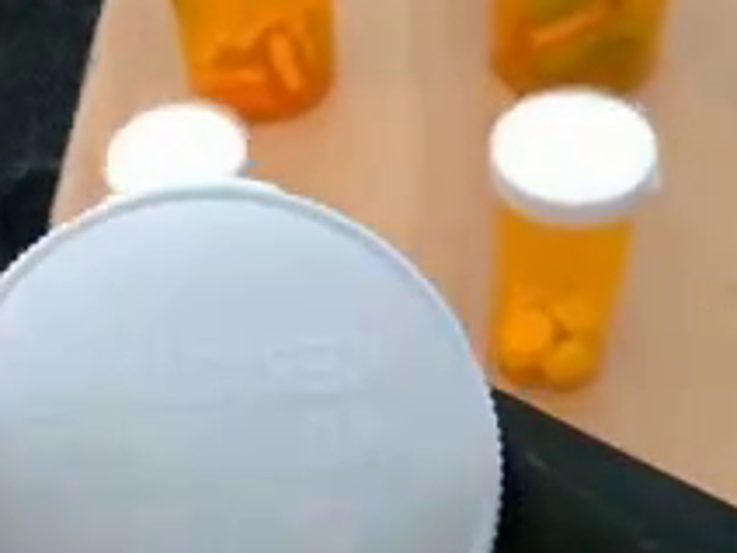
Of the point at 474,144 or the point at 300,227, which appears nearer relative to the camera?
the point at 300,227

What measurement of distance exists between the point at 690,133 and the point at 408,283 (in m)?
0.193

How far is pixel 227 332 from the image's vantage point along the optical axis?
0.094 meters

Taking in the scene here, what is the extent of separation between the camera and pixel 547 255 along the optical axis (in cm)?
21.1

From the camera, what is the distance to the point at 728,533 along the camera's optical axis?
8.0cm

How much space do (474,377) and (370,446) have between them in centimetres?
1.0

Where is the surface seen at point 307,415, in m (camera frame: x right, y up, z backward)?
(-0.005, -0.011, -0.094)

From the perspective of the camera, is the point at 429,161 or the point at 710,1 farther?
the point at 710,1

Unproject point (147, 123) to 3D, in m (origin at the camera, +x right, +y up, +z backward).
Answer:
(-0.041, 0.029, -0.208)

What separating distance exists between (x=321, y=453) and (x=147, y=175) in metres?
0.118

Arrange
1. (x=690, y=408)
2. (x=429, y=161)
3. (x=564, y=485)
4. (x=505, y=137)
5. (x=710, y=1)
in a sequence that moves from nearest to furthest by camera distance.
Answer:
(x=564, y=485) → (x=505, y=137) → (x=690, y=408) → (x=429, y=161) → (x=710, y=1)

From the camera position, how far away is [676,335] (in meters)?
0.243

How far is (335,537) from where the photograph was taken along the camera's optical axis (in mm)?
92

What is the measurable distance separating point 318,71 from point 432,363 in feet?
0.659

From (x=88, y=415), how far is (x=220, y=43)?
0.195 meters

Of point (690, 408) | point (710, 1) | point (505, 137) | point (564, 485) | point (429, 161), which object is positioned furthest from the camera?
point (710, 1)

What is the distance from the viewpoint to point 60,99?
3.051 ft

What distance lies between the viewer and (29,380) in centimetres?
9.2

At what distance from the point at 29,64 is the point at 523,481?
946 millimetres

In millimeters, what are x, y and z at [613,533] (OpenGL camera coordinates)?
(15, -17, -80)

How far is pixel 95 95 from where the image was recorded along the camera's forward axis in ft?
0.958

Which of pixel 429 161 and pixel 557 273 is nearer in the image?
pixel 557 273

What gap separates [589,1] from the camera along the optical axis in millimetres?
270
